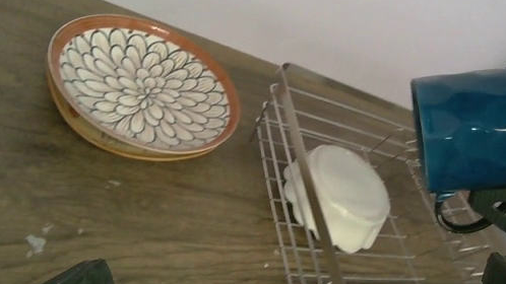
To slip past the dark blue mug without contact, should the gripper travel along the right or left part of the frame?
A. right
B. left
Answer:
B. left
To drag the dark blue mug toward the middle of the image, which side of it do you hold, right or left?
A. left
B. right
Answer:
A. left
